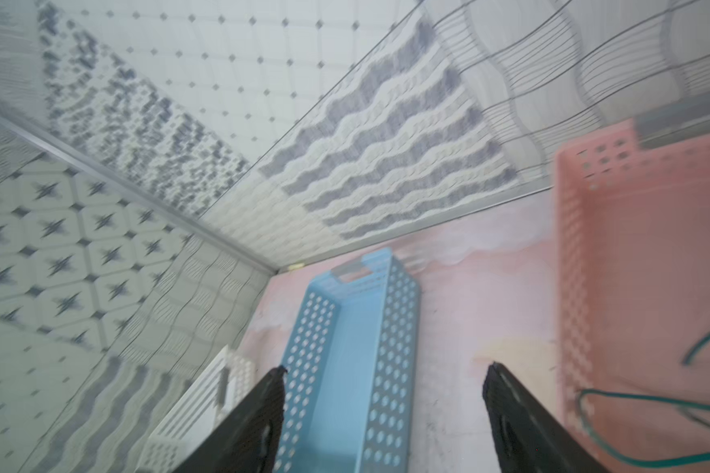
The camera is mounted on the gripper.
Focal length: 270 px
Along the gripper's forward direction, how far do the fingertips have left to the pink basket seen at (663, 214)? In metres, please.
Answer:
I'd say 0.177 meters.
Lateral shift needed to align the end effector with the blue basket seen at (350, 354)? In metres, please.
Answer:
Estimate: 0.056 meters to the left.
How far past the fingertips, in the pointing direction, is the blue basket seen at (350, 354)? In metres, please.
Answer:
0.248 meters from the fingertips.
Compared with the jaws, is the pink basket seen at (663, 214) on the left or the right?
Answer:
The pink basket seen at (663, 214)? right.
